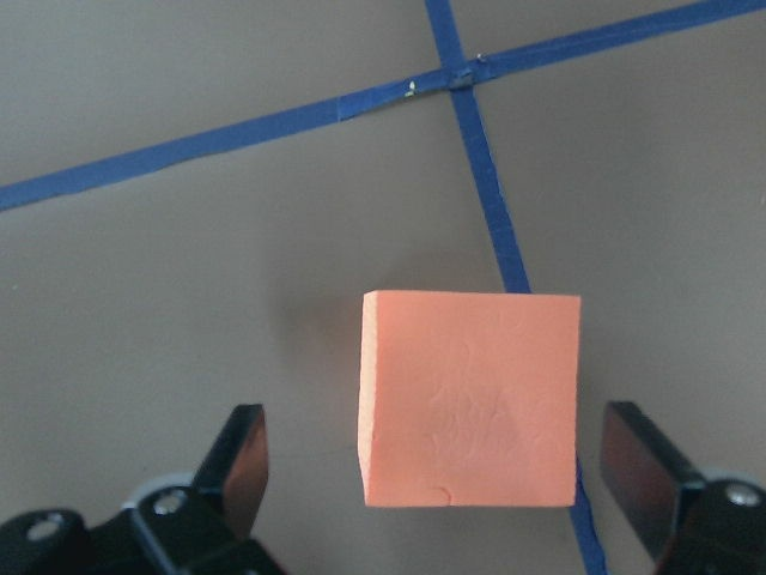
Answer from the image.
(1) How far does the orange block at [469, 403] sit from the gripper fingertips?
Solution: 0.5in
